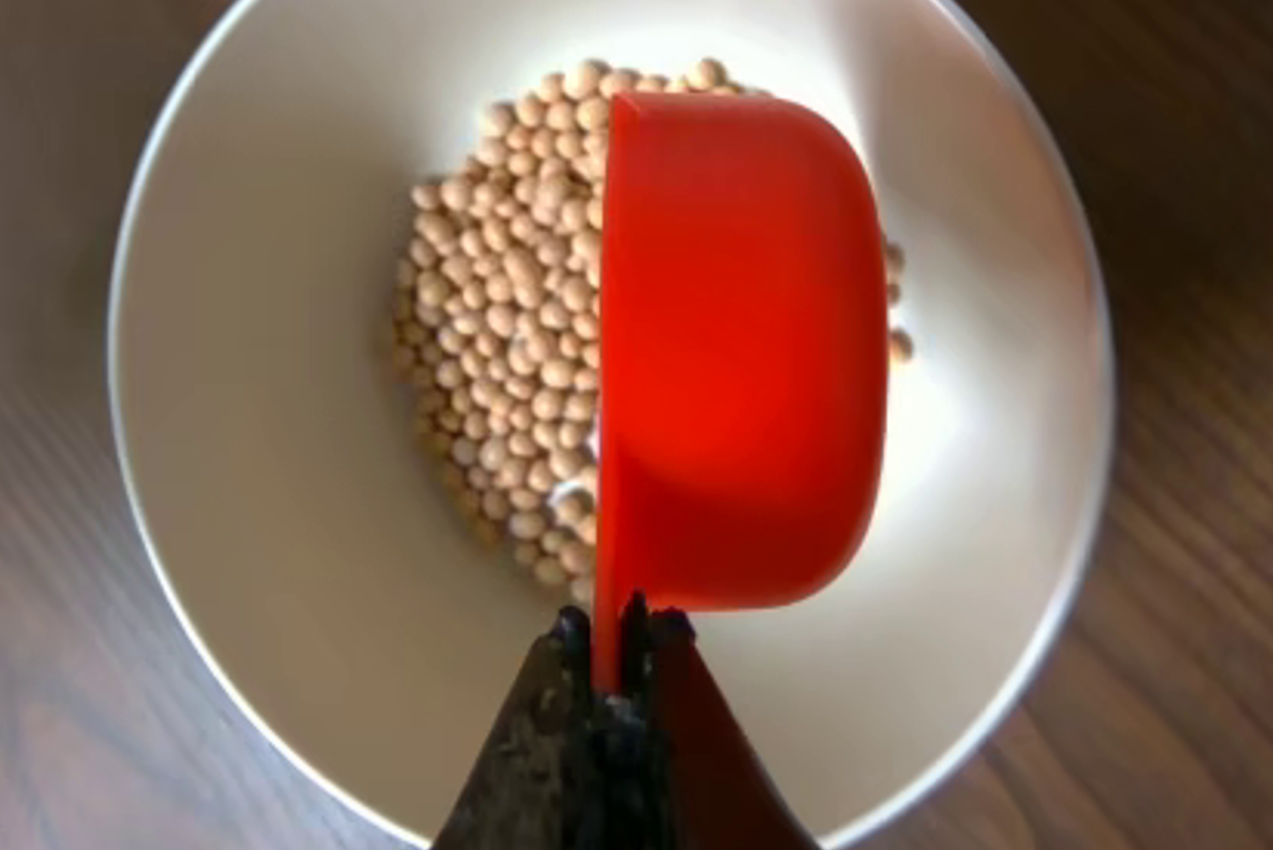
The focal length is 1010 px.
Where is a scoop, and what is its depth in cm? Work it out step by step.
Location: (746, 255)
Endpoints: (738, 606), (748, 96)
Size in pixels = sqrt((748 - 738)^2 + (606 - 96)^2) = 510 px
True size ≈ 5.4 cm
Depth = focal length * true size / size in pixels = 1010 * 5.4 / 510 = 10.7 cm
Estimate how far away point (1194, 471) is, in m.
0.224
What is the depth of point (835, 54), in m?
0.166
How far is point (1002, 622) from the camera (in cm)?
14.9
